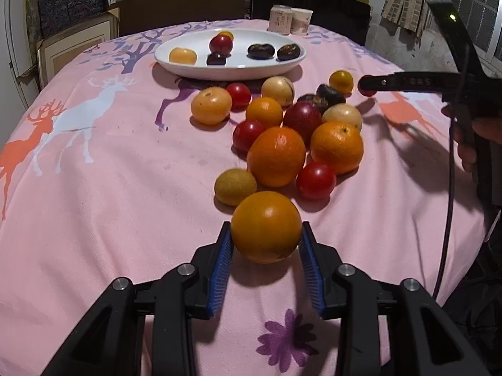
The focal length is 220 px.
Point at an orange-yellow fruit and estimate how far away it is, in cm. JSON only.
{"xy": [265, 223], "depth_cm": 9.8}
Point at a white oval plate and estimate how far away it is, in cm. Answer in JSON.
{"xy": [241, 67], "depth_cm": 24.5}
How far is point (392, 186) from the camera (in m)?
0.175
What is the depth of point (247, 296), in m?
0.106
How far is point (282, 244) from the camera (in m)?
0.099
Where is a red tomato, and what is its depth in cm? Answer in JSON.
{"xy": [317, 179], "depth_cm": 15.1}
